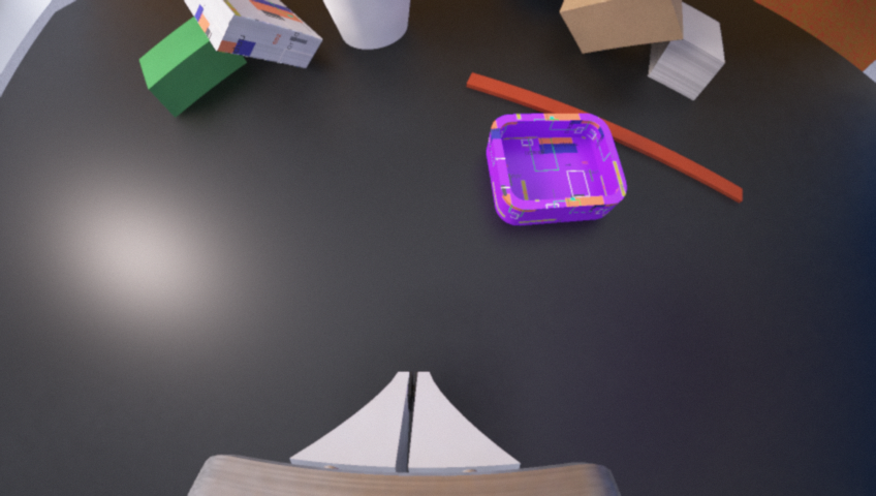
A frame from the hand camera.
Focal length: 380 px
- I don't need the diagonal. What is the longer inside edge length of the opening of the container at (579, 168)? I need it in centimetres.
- 6.5 cm.
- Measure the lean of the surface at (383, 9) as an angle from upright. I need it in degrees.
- 8 deg.
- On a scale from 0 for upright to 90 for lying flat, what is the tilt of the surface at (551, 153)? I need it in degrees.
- 90 deg.
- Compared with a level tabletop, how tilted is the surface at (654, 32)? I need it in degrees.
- 90 deg.
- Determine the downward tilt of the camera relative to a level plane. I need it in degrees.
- 74 deg.
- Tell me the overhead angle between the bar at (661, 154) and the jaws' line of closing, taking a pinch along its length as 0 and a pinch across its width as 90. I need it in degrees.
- 22 deg.
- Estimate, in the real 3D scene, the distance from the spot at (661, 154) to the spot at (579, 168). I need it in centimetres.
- 7.0 cm.
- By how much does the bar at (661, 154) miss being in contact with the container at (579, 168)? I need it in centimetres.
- 0.8 cm.
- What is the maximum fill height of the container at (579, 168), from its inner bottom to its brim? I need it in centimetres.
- 2.0 cm.
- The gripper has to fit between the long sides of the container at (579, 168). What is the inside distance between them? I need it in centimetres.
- 5.1 cm.
